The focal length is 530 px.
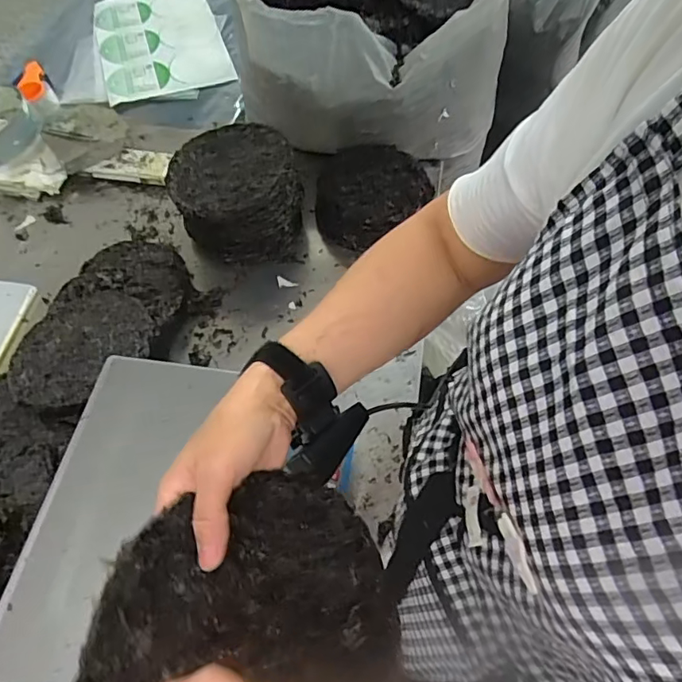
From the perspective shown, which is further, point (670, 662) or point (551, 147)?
point (551, 147)

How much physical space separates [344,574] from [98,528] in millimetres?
314

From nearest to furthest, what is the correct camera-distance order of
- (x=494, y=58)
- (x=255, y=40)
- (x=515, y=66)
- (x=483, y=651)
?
(x=483, y=651), (x=255, y=40), (x=494, y=58), (x=515, y=66)

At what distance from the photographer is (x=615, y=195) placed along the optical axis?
24.6cm

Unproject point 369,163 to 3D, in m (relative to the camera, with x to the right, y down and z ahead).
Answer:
(0.054, -0.337, 1.014)

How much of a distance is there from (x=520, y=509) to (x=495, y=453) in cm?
3.8

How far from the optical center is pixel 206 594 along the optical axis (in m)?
0.317

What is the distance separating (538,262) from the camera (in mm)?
281

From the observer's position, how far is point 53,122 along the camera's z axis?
1163 millimetres

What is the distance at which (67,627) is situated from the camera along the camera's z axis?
0.504 metres

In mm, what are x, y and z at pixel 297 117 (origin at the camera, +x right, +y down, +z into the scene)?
(-87, -450, 1073)

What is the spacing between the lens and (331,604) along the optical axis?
351 millimetres

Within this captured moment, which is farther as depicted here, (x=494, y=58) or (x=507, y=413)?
(x=494, y=58)

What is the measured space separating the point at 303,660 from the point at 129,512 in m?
0.306

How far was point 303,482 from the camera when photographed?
369 mm

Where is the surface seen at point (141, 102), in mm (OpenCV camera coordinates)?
(-527, -630, 1414)

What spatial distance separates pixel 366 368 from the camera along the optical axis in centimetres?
41.2

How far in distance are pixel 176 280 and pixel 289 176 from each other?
0.262m

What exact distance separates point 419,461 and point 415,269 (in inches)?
6.74

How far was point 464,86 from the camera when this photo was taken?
3.272 feet

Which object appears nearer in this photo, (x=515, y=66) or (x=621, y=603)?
(x=621, y=603)

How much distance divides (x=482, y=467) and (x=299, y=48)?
859mm

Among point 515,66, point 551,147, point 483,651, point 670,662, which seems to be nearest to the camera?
point 670,662
